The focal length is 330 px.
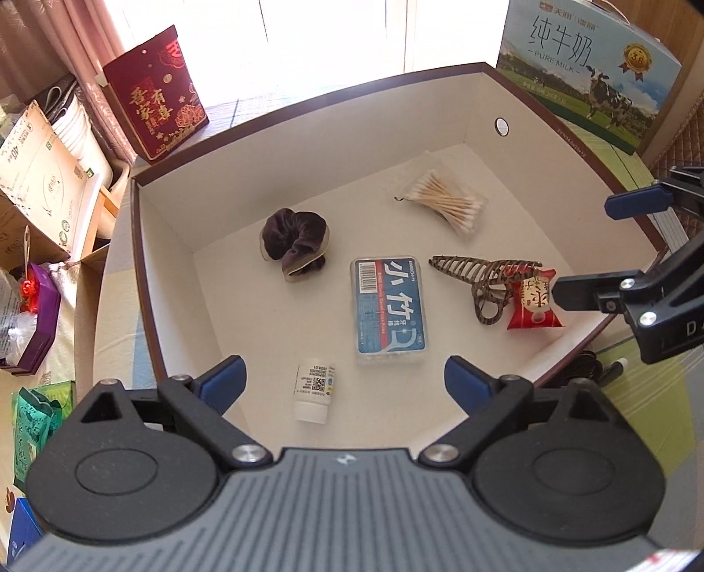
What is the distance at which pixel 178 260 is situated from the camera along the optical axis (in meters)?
0.26

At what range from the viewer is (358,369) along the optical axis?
0.837 feet

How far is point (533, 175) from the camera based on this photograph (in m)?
0.28

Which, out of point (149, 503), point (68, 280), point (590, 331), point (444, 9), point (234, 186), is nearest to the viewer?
point (149, 503)

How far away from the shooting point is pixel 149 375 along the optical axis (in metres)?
0.26

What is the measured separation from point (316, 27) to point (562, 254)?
146.5 centimetres

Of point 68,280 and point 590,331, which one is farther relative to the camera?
point 68,280

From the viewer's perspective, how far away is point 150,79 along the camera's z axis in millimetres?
280

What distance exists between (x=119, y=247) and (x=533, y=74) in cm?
61.9

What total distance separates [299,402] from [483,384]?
0.518 ft

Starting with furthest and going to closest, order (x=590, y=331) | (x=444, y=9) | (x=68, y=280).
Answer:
1. (x=444, y=9)
2. (x=68, y=280)
3. (x=590, y=331)

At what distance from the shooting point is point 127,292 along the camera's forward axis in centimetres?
29.7

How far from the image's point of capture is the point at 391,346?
233mm

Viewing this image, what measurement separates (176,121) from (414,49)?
4.465 ft

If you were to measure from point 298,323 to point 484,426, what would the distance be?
21.9 cm

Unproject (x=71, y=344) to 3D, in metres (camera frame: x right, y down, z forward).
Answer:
(-0.651, 0.152, 0.563)

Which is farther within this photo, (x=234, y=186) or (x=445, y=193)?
(x=445, y=193)

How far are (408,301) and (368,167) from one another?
0.514 ft

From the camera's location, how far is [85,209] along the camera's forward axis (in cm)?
83.1

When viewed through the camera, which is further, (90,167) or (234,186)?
(90,167)

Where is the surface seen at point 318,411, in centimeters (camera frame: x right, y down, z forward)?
(-2.0, 9.5, 22.2)

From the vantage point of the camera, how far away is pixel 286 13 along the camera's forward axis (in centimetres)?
106.6

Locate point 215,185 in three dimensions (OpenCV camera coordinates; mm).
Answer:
(-110, -80, 254)
